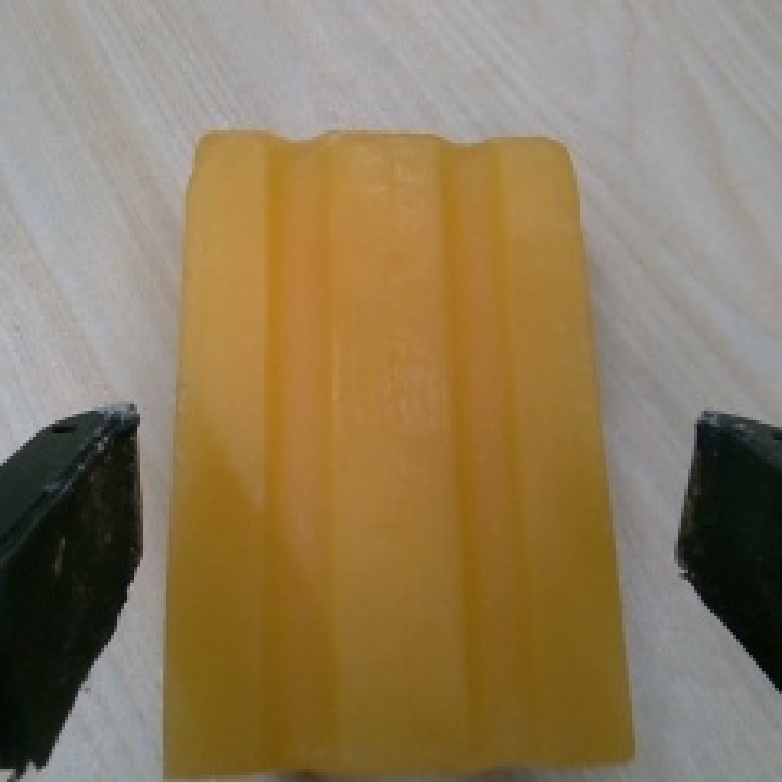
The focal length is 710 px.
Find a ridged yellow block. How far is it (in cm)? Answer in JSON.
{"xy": [392, 643], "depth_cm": 11.0}
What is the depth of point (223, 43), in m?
0.166
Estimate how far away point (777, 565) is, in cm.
7.6
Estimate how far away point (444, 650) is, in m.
0.110
